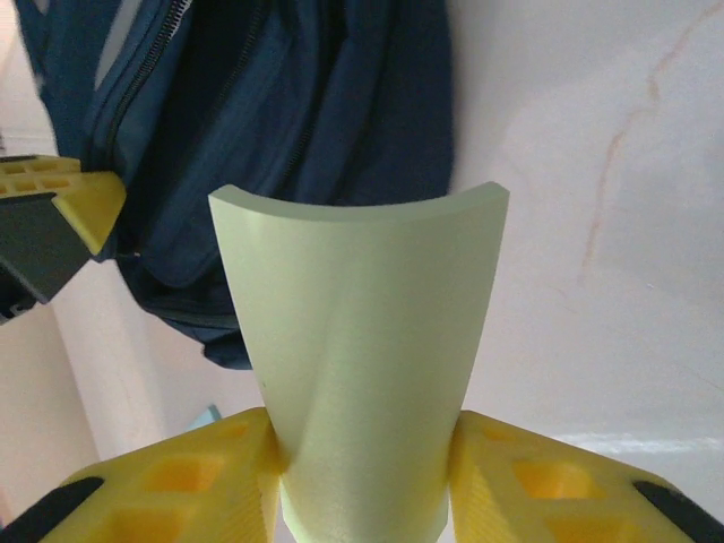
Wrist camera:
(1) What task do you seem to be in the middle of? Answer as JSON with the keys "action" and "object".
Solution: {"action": "holding", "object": "pale green curved piece"}
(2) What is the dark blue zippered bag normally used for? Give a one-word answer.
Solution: Carrying
(3) Please compute the straight-line distance between the surface at x=454, y=206 and the surface at x=717, y=281. (in centimetres) Digits only.
Solution: 16.2
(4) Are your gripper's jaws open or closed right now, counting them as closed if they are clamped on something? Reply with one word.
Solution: Closed
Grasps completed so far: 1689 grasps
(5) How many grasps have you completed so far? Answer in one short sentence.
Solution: I have completed 1689 grasps so far.
(6) What distance is there between the surface at x=382, y=75 and the student bag at pixel x=284, y=102 in centimetres? Digits only.
Solution: 4.4
(7) Please tell me the depth of the student bag at pixel x=284, y=102 as seen from the camera. (in centimetres) Digits only.
Solution: 18.1
